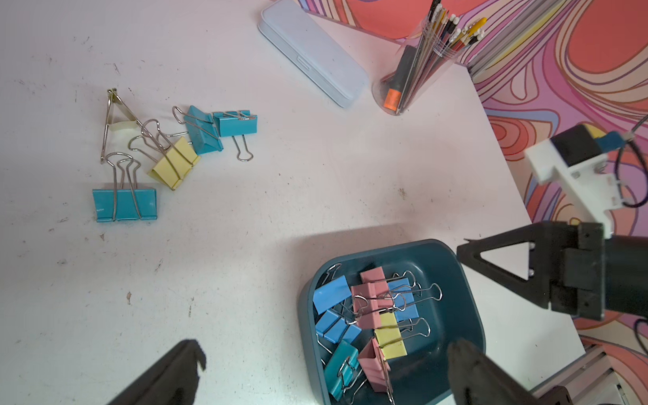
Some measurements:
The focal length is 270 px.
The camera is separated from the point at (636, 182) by 0.528 m.
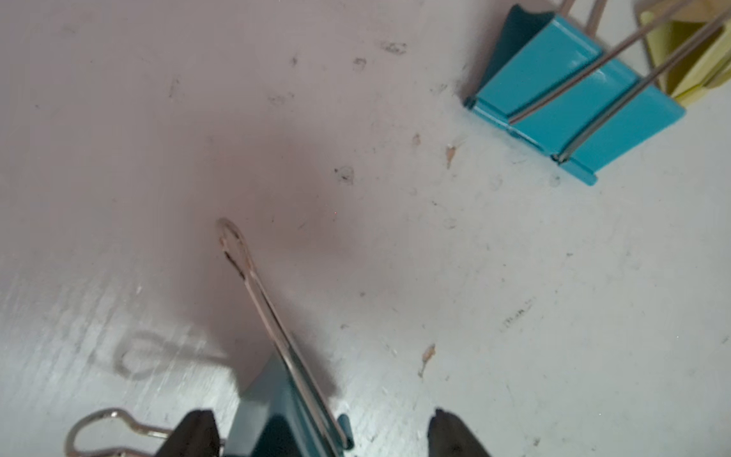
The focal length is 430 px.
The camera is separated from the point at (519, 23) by 0.127 m.
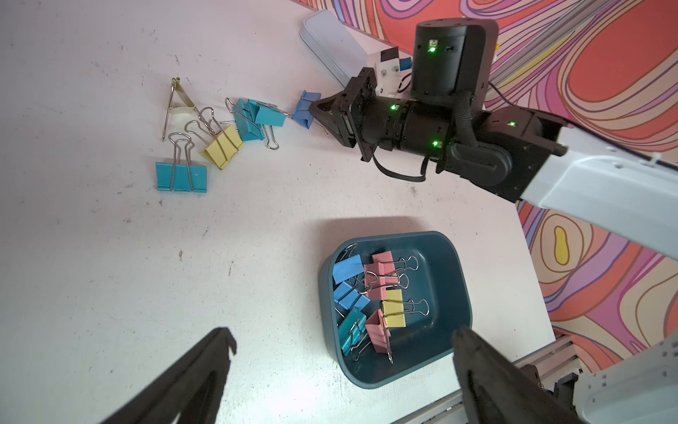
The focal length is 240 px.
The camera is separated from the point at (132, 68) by 0.307 m.
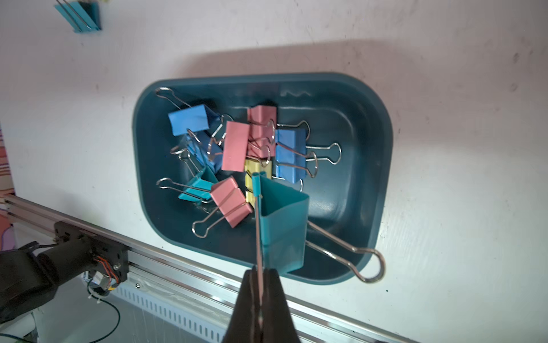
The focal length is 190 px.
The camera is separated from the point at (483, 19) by 0.156 m.
